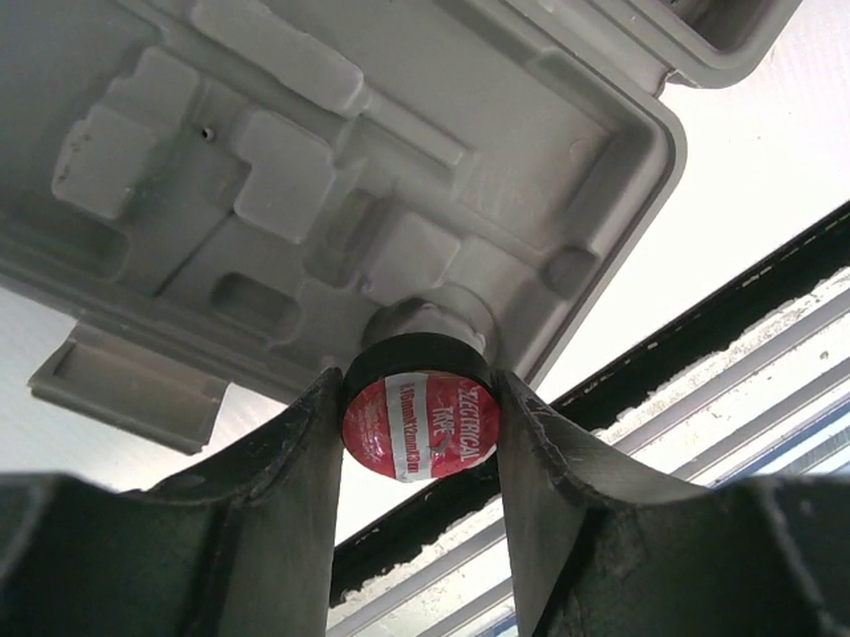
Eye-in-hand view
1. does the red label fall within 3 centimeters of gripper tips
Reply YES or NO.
YES
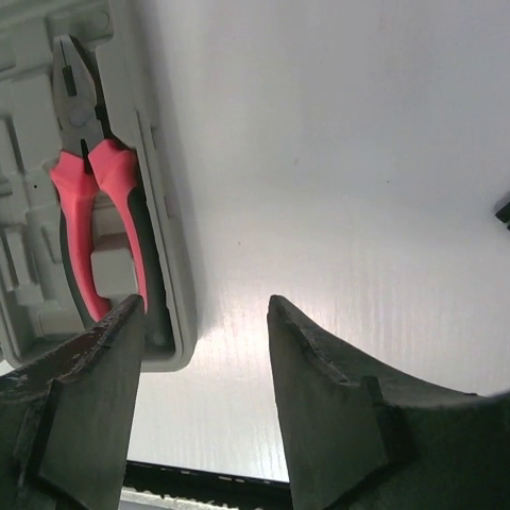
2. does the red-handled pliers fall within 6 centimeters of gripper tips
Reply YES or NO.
NO
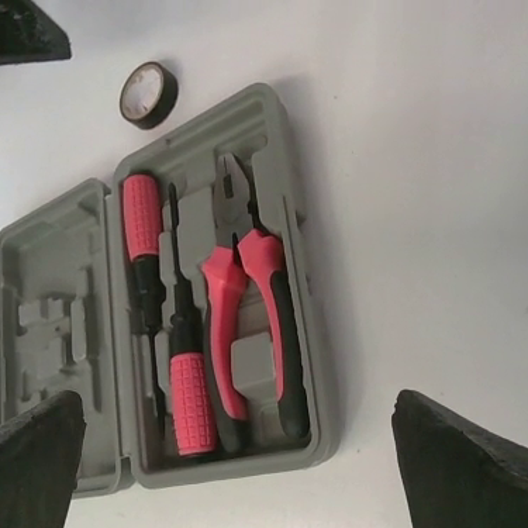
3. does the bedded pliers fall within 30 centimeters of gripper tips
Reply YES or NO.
YES
